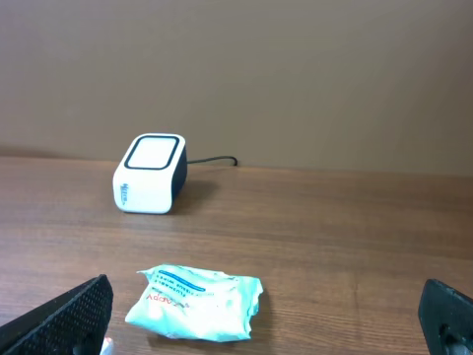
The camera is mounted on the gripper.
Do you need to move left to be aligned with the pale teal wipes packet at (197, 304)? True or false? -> True.
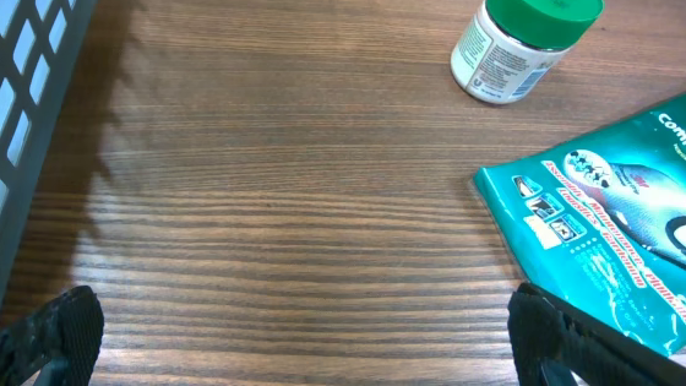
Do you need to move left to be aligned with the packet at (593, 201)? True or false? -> False.
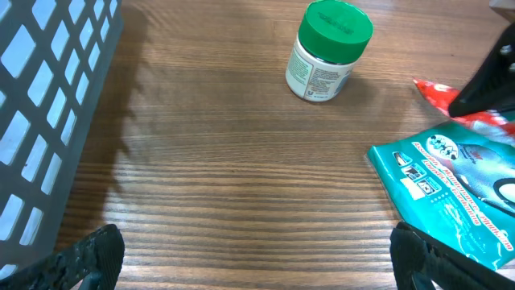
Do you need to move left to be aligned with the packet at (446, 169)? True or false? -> False.
